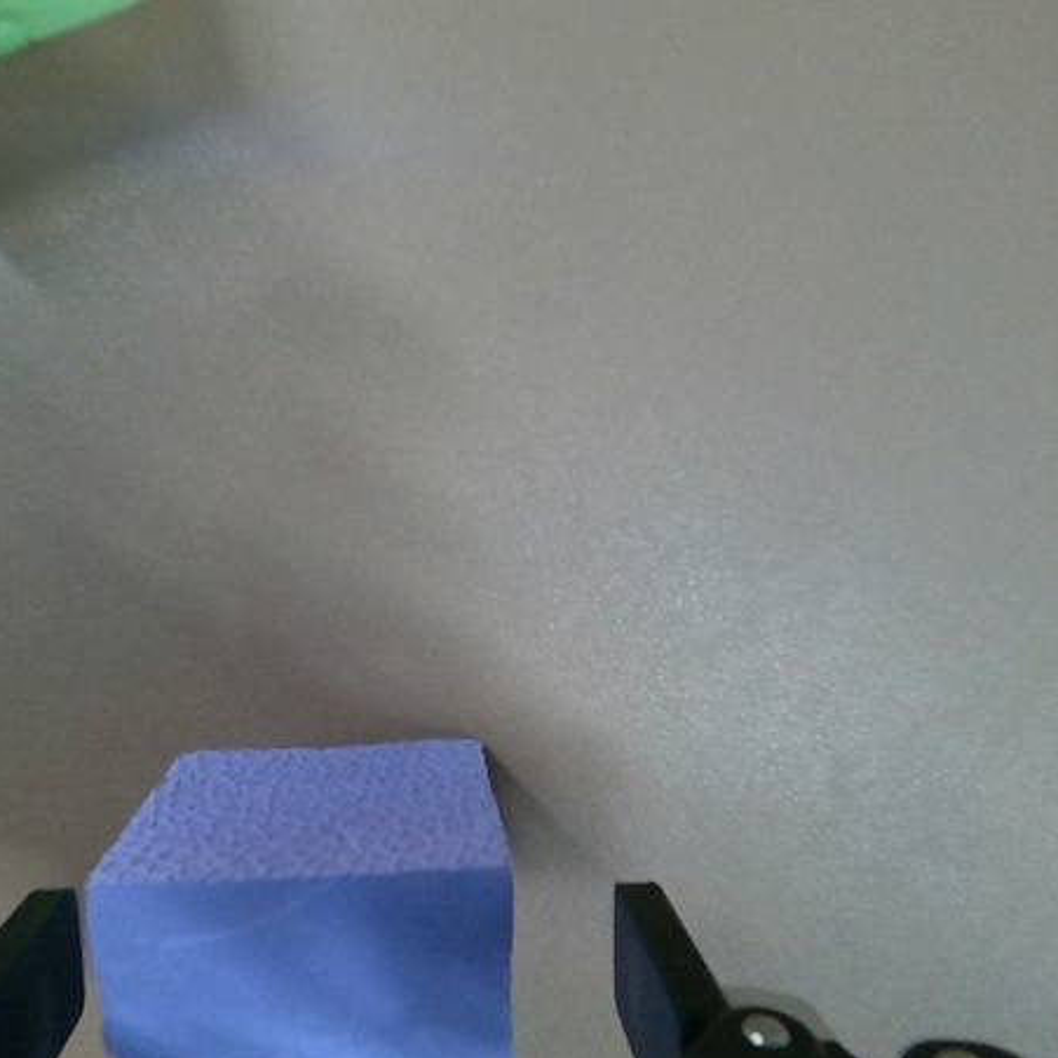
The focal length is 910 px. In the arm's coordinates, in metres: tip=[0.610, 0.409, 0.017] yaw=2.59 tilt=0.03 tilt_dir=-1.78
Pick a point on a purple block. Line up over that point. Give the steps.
Purple block: pixel (301, 909)
Spot straight below the gripper: (349, 897)
Offset right in the image ≈ -0.004 m
Offset up in the image ≈ 0.018 m
Image right, in the arm's axes = (cos(yaw), sin(yaw)) = (cos(2.59), sin(2.59)) = (-0.852, 0.524)
Image up, in the arm's axes = (-sin(yaw), cos(yaw)) = (-0.524, -0.852)
Move = offset right × image right + offset up × image up = -0.004 × (-0.852, 0.524) + 0.018 × (-0.524, -0.852) = (-0.006, -0.017) m
New position = tip + move = (0.610, 0.409) + (-0.006, -0.017) = (0.604, 0.392) m
Distance to move = √((-0.006)² + (-0.017)²) = 0.018 m
Lined up before moving (within 0.02 m)? 0.018 < 0.02, so yes
